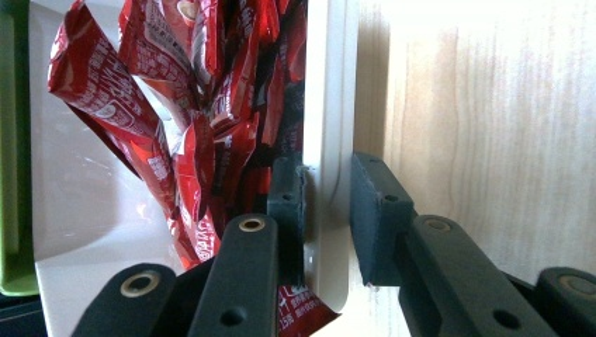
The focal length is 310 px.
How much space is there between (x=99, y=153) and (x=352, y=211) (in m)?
0.15

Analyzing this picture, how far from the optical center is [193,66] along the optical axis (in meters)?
0.10

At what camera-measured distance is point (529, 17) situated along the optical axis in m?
0.10

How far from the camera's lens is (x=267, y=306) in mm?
50

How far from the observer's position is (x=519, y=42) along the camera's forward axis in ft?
0.32

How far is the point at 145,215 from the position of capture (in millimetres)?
183

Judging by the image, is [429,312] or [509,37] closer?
[429,312]

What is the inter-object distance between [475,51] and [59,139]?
19.9cm

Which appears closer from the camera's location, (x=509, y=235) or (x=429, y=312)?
(x=429, y=312)

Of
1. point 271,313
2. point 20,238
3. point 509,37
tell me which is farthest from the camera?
point 20,238

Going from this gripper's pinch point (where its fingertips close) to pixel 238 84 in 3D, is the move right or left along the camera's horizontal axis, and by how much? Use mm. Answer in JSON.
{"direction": "left", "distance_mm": 29}

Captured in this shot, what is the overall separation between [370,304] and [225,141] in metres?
0.10

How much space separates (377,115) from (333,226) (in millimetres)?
67

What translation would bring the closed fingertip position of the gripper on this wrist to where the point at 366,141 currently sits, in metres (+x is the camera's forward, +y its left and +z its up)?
(0.031, -0.023, 0.021)

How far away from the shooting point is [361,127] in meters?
0.15

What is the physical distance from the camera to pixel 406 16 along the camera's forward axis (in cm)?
12.7

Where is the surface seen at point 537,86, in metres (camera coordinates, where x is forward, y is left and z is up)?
(0.094, -0.074, 0.026)

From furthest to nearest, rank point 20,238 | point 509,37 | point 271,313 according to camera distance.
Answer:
point 20,238
point 509,37
point 271,313

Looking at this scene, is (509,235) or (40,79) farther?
(40,79)

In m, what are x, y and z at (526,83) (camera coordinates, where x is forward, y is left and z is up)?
(0.096, -0.072, 0.027)

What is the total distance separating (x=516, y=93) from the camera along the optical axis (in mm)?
98

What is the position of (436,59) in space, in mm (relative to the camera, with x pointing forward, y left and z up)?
(118, -54, 43)

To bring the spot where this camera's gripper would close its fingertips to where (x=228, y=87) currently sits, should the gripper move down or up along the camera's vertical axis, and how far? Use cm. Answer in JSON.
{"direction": "up", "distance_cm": 3.4}

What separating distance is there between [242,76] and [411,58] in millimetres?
72

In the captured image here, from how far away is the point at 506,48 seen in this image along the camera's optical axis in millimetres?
100

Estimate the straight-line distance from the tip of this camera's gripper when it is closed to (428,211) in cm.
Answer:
4.5

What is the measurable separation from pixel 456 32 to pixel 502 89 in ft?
0.09
